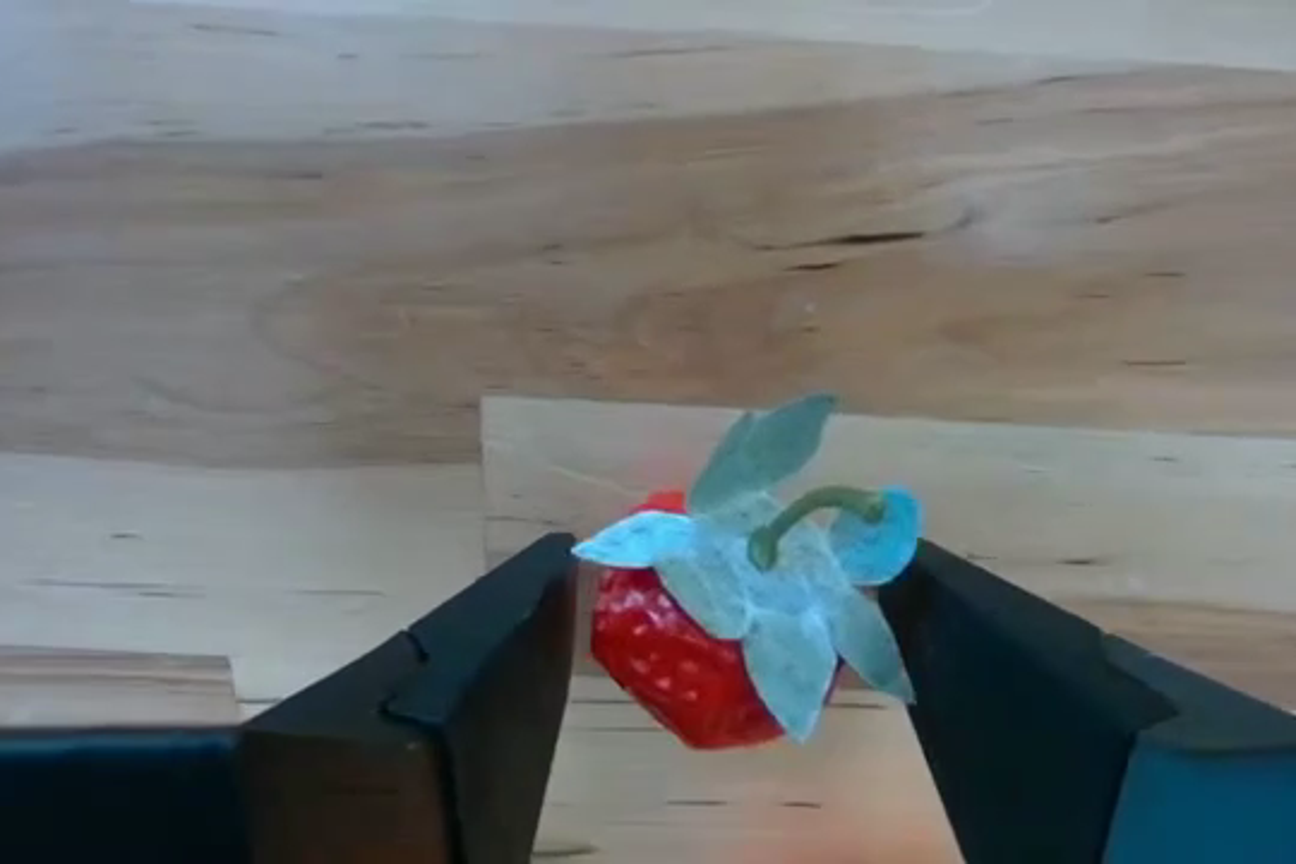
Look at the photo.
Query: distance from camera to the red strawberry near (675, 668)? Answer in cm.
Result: 8.2 cm.
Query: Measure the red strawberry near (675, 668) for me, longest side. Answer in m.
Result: 0.024 m.
